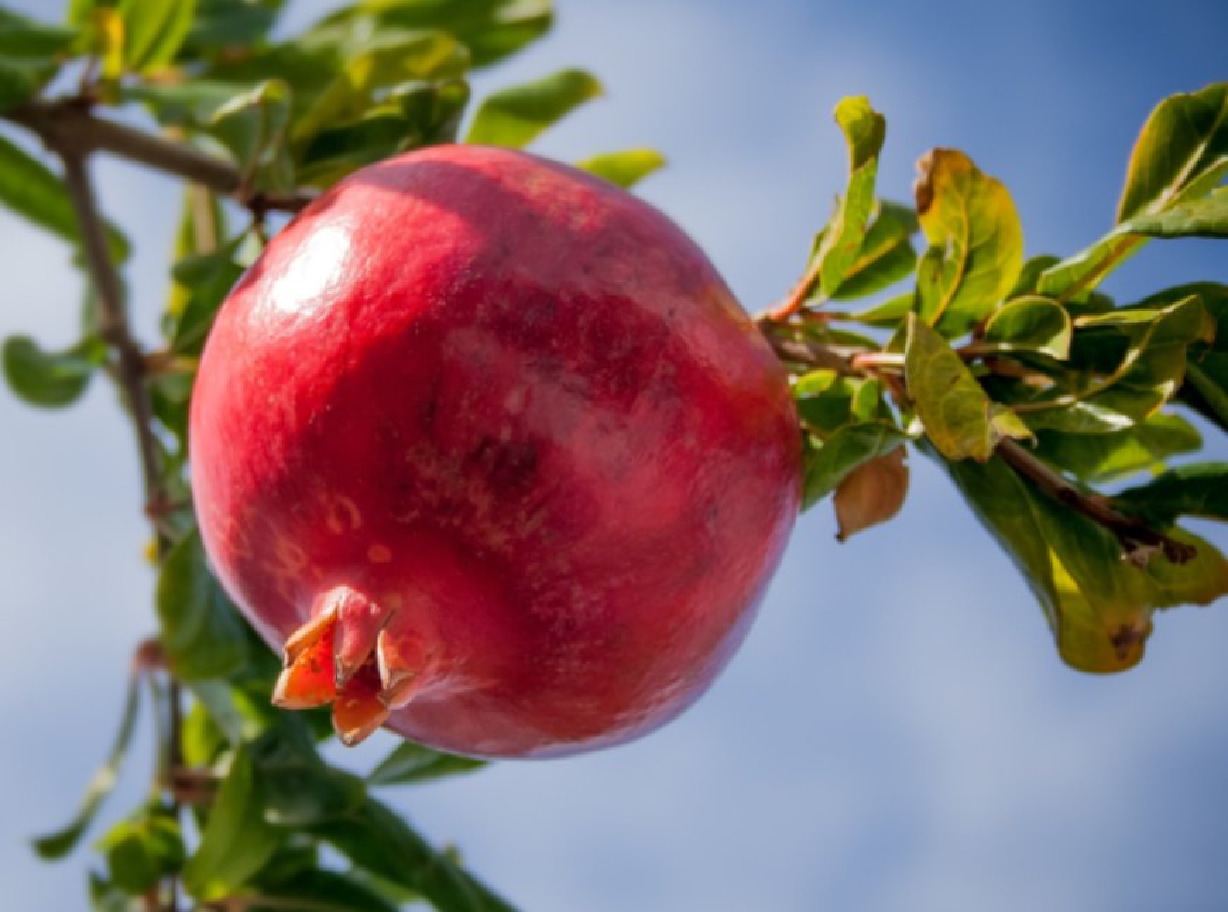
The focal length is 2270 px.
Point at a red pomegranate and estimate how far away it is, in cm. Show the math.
Pixel: (491, 455)
Endpoints: (305, 213), (682, 705)
Span in pixels = √((682 − 305)² + (705 − 213)²) = 620 px
Physical span ≈ 8.0 cm
Distance from the camera = focal length × physical span ÷ span in pixels = 2270 × 8.0 ÷ 620 = 29.3 cm
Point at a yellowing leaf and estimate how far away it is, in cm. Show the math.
Pixel: (964, 242)
Endpoints: (959, 151), (967, 331)
Span in pixels = √((967 − 959)² + (331 − 151)²) = 180 px
Physical span ≈ 2.6 cm
Distance from the camera = focal length × physical span ÷ span in pixels = 2270 × 2.6 ÷ 180 = 32.8 cm
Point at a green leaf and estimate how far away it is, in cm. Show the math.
Pixel: (1083, 569)
Endpoints: (947, 470), (1204, 603)
Span in pixels = √((1204 − 947)² + (603 − 470)²) = 289 px
Physical span ≈ 4.2 cm
Distance from the camera = focal length × physical span ÷ span in pixels = 2270 × 4.2 ÷ 289 = 33.0 cm
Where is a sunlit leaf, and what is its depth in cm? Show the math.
Pixel: (854, 194)
Endpoints: (832, 294), (868, 99)
Span in pixels = √((868 − 832)² + (294 − 99)²) = 198 px
Physical span ≈ 2.9 cm
Distance from the camera = focal length × physical span ÷ span in pixels = 2270 × 2.9 ÷ 198 = 33.2 cm
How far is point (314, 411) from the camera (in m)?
0.289
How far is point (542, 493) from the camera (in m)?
0.286
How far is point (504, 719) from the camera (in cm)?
30.9
